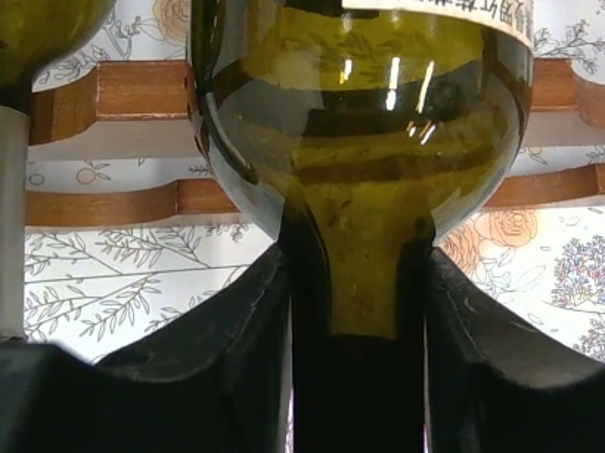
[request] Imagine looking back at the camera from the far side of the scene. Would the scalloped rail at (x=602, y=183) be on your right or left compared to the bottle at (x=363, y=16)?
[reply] left
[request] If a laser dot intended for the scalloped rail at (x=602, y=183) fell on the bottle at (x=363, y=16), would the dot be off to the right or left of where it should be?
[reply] left
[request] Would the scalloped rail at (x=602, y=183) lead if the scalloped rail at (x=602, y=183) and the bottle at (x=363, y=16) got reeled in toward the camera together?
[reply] no
